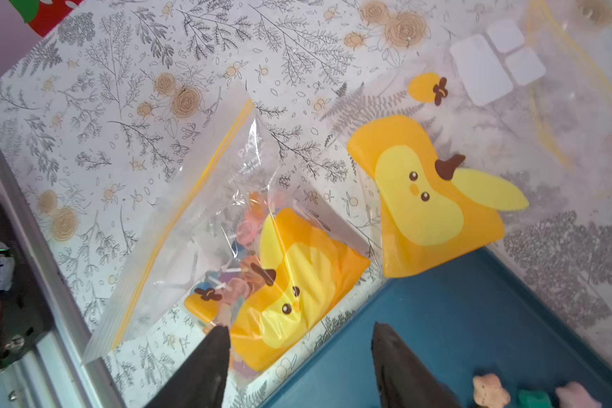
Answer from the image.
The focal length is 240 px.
### In this picture, how far from the camera is the blue tray at pixel (470, 319), in centimeters?
20.5

### how far ahead along the gripper direction is the ziploc bag at pixel (505, 107)
(in centimeters)
18.8

### left/right distance from the fingertips to the blue tray at pixel (470, 319)
(in centimeters)
14.6 to the right

### Relative to the hand, does the ziploc bag at pixel (505, 107) fall on the left or right?
right

